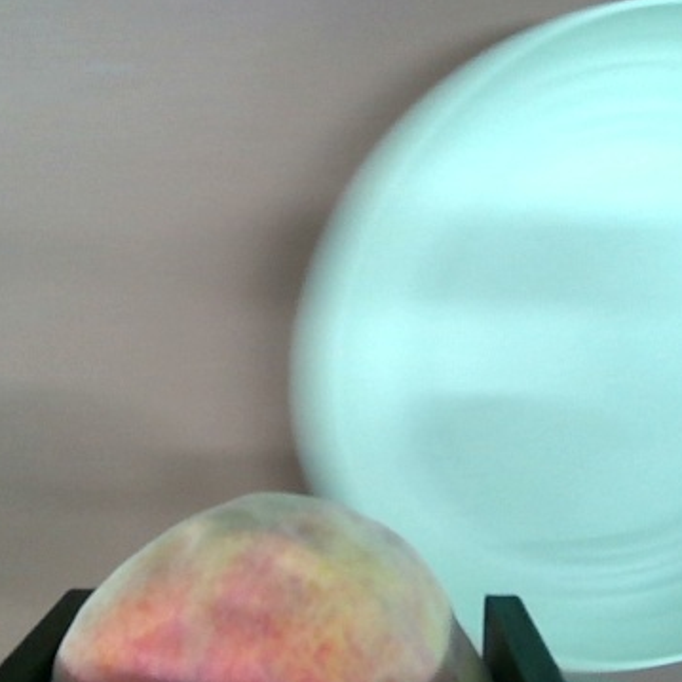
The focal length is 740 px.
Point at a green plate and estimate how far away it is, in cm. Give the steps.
Position in the image: (631, 329)
Opposite edges: (621, 2), (621, 669)
Size in pixels = 669 − 2 = 667 px
Physical size ≈ 22.6 cm
Depth = focal length × physical size / size in pixels = 740 × 22.6 / 667 = 25.1 cm
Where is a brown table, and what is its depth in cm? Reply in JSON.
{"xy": [2, 177], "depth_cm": 22.6}
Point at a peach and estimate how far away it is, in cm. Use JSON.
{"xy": [272, 658], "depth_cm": 10.5}
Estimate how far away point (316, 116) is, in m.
0.231
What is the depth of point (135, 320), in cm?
24.2
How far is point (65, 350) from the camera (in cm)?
24.2
